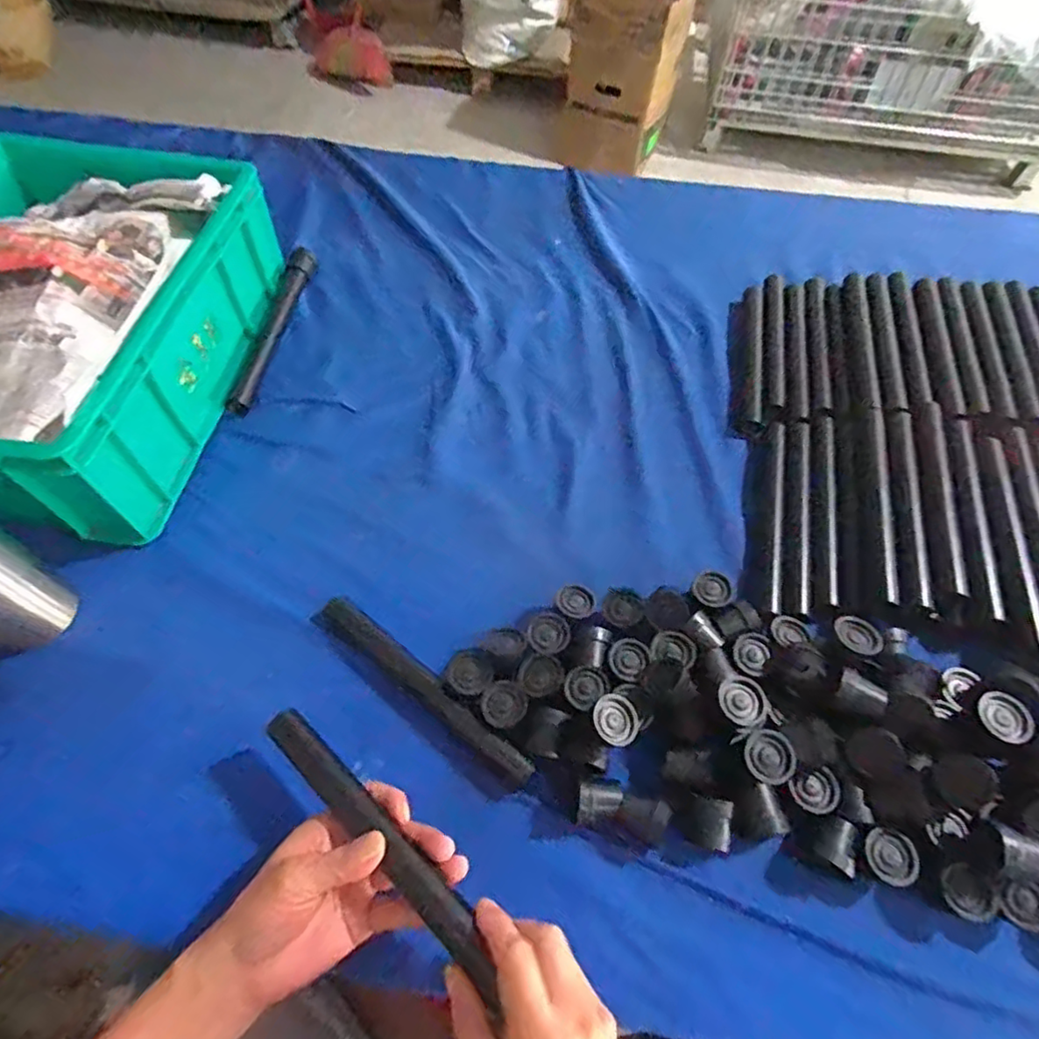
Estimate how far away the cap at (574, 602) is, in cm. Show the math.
Edges: (554, 602), (595, 602)
True span ≈ 3.6 cm
Apparent span = 595 − 554 = 41 px
Focal length ≈ 610 px
Depth = focal length × true span ÷ apparent span = 610 × 3.6 ÷ 41 = 53.6 cm
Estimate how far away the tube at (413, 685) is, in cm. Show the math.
Edges: (324, 605), (530, 778)
True span ≈ 21.7 cm
Apparent span = √((530 − 324)² + (778 − 605)²) = 269 px
Depth = focal length × true span ÷ apparent span = 610 × 21.7 ÷ 269 = 49.2 cm
